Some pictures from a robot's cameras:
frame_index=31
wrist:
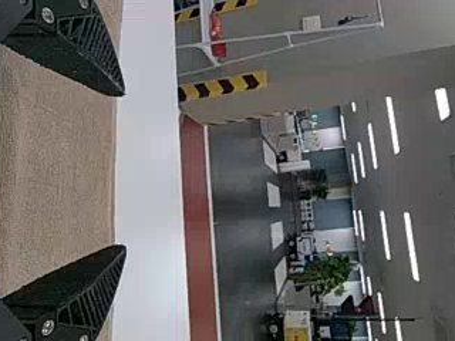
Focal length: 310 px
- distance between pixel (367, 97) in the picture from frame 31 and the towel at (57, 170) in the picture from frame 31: 278cm
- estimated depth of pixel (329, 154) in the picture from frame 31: 984cm
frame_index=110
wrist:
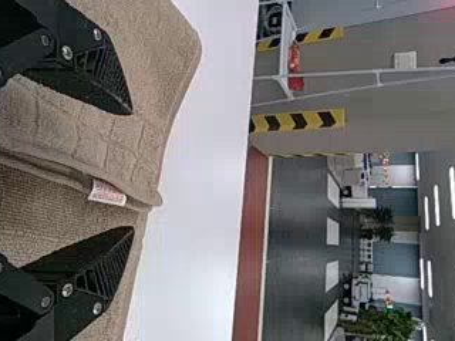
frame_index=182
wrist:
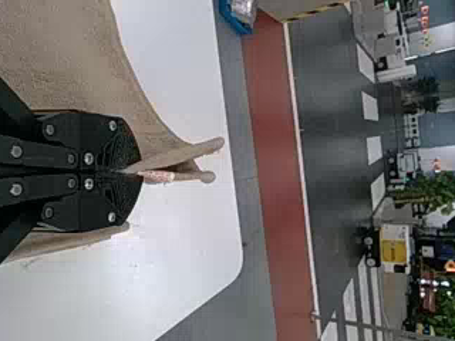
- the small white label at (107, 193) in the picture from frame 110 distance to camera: 23cm
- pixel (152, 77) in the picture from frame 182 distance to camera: 40cm
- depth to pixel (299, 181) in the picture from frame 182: 300cm
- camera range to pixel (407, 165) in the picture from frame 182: 817cm
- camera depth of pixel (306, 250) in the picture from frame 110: 455cm
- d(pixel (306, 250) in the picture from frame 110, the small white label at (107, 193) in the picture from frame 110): 466cm
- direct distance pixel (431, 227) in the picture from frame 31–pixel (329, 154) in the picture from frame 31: 549cm
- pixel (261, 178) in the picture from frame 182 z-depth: 236cm
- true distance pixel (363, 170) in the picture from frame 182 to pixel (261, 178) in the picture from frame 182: 390cm
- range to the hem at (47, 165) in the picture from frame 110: 20cm
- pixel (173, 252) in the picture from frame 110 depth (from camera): 32cm
